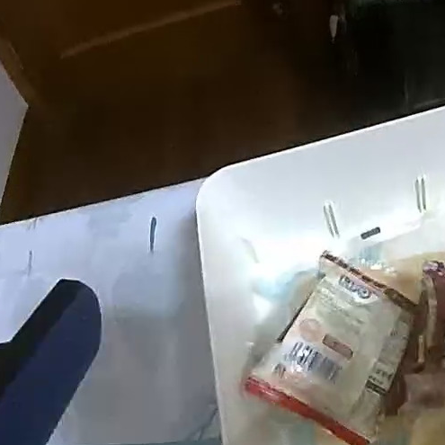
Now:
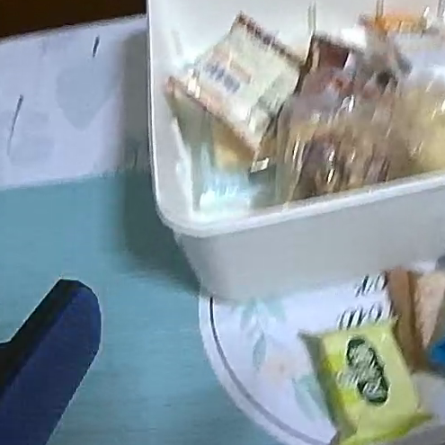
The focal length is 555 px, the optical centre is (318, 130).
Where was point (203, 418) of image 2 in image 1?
out of view
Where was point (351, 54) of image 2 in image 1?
out of view
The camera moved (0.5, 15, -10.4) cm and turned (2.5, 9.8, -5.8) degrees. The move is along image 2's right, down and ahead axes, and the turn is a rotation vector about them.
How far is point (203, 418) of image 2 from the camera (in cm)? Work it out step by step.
Match in image 1: out of view, so can't triangulate
Depth: about 24.5 cm
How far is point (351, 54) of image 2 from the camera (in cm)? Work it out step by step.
Match in image 1: out of view, so can't triangulate
Depth: about 36.2 cm
